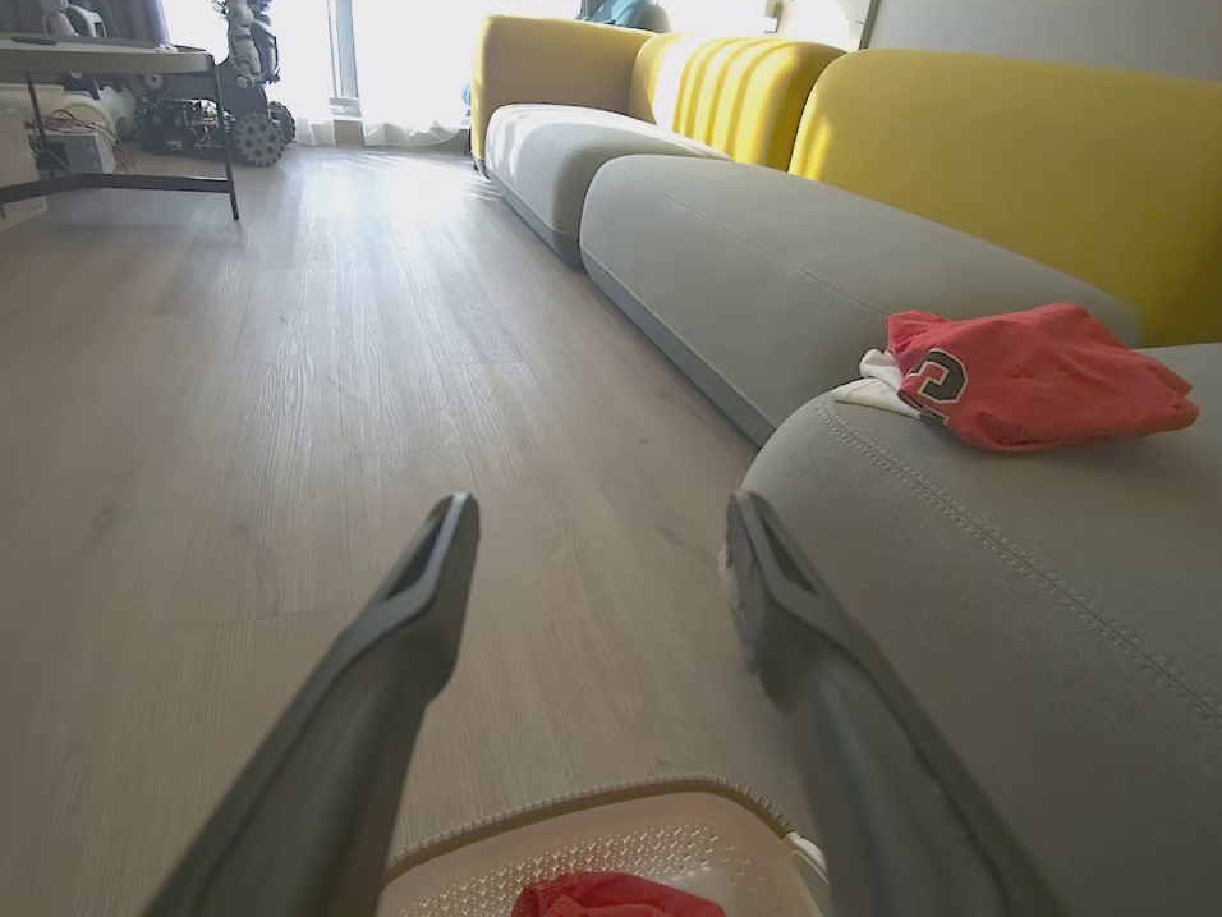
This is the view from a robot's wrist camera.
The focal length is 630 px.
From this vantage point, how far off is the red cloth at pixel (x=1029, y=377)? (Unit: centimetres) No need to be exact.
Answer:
47
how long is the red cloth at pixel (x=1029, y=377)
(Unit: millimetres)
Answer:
190
